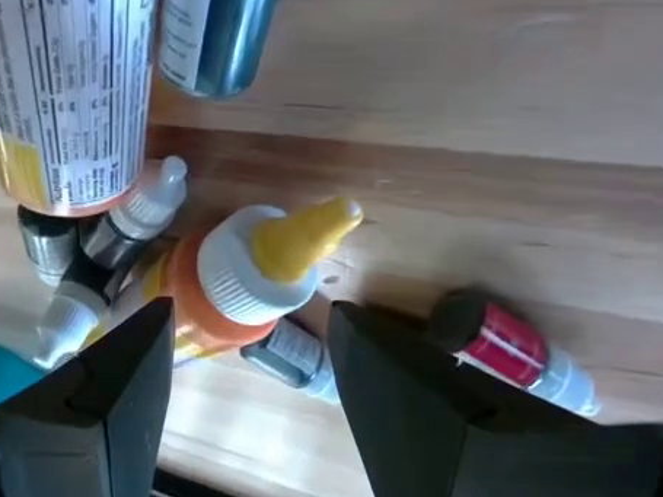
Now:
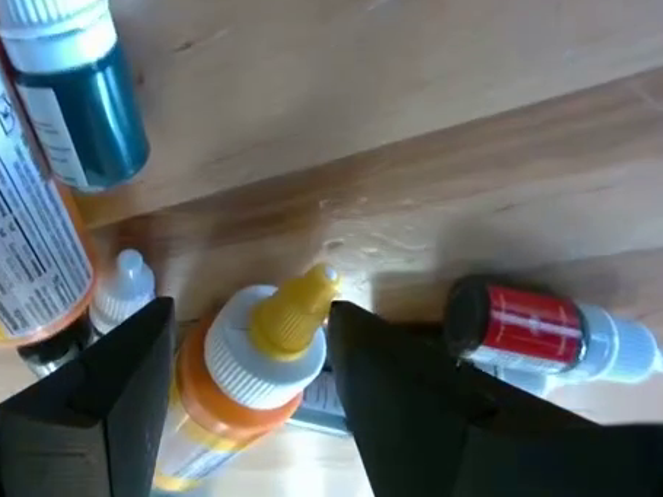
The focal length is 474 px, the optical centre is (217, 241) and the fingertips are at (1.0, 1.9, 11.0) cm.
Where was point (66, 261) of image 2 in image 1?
[129, 151]
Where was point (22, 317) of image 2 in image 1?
[70, 190]
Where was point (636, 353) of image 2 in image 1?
[575, 395]
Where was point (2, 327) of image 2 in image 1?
[45, 192]
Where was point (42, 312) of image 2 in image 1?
[89, 192]
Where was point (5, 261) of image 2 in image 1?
[83, 133]
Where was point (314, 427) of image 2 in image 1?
[268, 370]
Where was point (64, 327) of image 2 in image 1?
[95, 213]
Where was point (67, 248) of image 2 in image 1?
[135, 138]
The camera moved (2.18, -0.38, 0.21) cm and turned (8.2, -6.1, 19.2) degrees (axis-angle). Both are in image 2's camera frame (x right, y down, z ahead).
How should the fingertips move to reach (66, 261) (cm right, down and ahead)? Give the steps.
Same point in image 1: (129, 151)
Lens distortion: small
Corrected for the turn = (129, 151) rotated by (-8.2, 6.1, -19.2) degrees = (168, 244)
Shift in x = 168 - 66 = 102 px
Pixels from centre = 168 - 217 = -49 px
Depth = (focal length · move right - pixels from centre · move ahead) / shift = (474 · 2.18 - (-49) · 0.21) / 102 = (1033.32 - (-10.29)) / 102 = 1043.61 / 102 = 10.2 cm
Right of the camera = (x - centre x) · depth / focal length = (66 - 217) · 10.2 / 474 = -3.2 cm
Down from the camera = (y - centre y) · depth / focal length = (261 - 241) · 10.2 / 474 = 0.4 cm
Offset = (right, down, depth) - fingertips = (-3.2, 0.4, 10.2) - (1.0, 1.9, 11.0) = (-4.2, -1.5, -0.8) cm
Would closing now pinch that exact spot? maybe
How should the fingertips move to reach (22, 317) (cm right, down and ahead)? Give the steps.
Same point in image 1: (70, 190)
Lens distortion: small
Corrected for the turn = (70, 190) rotated by (-8.2, 6.1, -19.2) degrees = (126, 299)
Shift in x = 126 - 22 = 104 px
Pixels from centre = 126 - 217 = -91 px
Depth = (focal length · move right - pixels from centre · move ahead) / shift = (474 · 2.18 - (-91) · 0.21) / 104 = (1033.32 - (-19.11)) / 104 = 1052.43 / 104 = 10.1 cm
Right of the camera = (x - centre x) · depth / focal length = (22 - 217) · 10.1 / 474 = -4.2 cm
Down from the camera = (y - centre y) · depth / focal length = (317 - 241) · 10.1 / 474 = 1.6 cm
Offset = (right, down, depth) - fingertips = (-4.2, 1.6, 10.1) - (1.0, 1.9, 11.0) = (-5.2, -0.3, -0.9) cm
Would closing now pinch that exact spot? no
